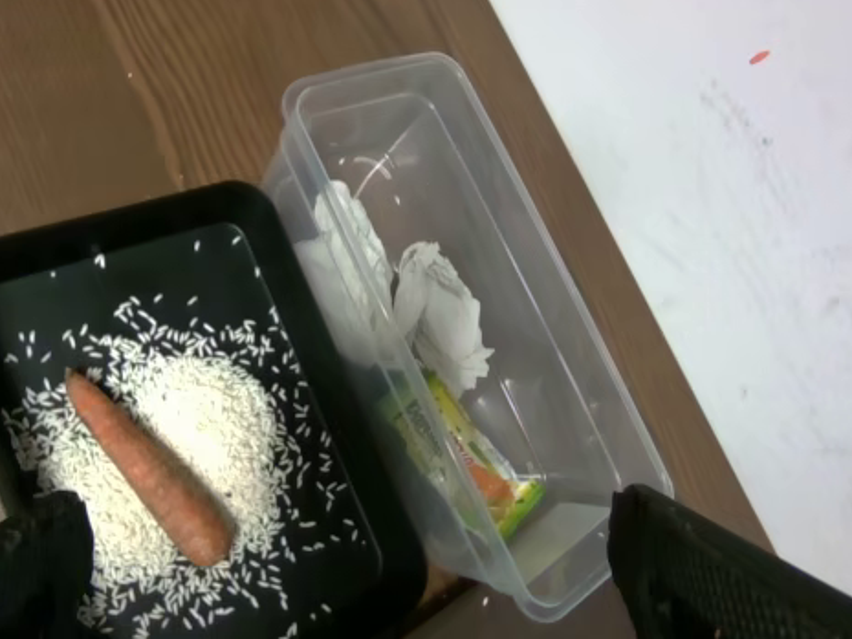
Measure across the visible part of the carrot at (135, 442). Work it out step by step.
Real size ≈ 12.8 cm
Edges: (80, 372), (225, 559)
Size in pixels = √((225 − 80)² + (559 − 372)²) = 237 px
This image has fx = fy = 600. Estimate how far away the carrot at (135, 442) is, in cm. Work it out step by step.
Distance = focal length × real size ÷ size in pixels = 600 × 12.8 ÷ 237 = 32.4 cm
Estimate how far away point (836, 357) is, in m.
0.43
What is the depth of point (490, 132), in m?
0.38
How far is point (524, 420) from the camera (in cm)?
42.8
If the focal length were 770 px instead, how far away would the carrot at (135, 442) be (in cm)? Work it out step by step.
Distance = focal length × real size ÷ size in pixels = 770 × 12.8 ÷ 237 = 41.6 cm
